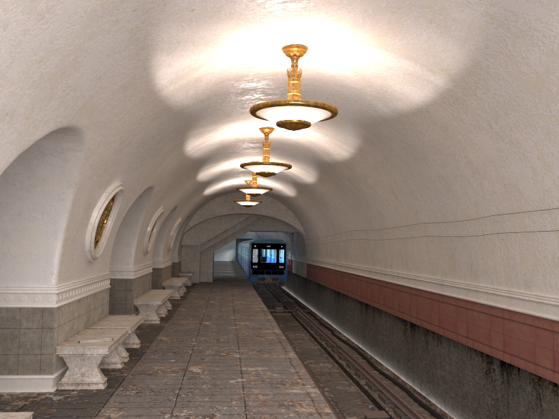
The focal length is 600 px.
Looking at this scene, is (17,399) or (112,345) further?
(112,345)

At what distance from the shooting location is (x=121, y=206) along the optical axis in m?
10.0

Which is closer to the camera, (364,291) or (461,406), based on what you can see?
(461,406)

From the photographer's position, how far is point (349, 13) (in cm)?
582

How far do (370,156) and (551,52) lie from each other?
6.09 meters

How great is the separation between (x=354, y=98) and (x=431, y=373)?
17.4ft

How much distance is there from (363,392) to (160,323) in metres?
4.60

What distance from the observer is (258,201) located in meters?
21.0

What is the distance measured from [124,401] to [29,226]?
2311 mm

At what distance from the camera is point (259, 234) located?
190ft

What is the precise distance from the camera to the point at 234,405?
6.58 m

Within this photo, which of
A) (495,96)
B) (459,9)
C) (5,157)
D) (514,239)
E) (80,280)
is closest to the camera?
(5,157)

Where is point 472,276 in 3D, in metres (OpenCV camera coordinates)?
(2.82, 0.97, 8.77)

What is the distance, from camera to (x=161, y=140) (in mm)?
9345

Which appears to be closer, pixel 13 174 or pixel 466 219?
pixel 13 174

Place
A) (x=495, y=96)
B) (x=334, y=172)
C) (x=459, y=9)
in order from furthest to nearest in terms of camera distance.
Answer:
1. (x=334, y=172)
2. (x=495, y=96)
3. (x=459, y=9)

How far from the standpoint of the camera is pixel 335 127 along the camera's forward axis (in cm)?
1048

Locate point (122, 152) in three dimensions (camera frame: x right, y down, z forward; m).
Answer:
(-2.08, -0.75, 8.04)

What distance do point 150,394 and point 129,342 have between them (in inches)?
128

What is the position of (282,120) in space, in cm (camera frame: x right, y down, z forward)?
(3, -100, 673)

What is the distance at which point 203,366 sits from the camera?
8.64 meters

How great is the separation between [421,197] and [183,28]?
5752 mm

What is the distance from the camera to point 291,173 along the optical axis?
685 inches
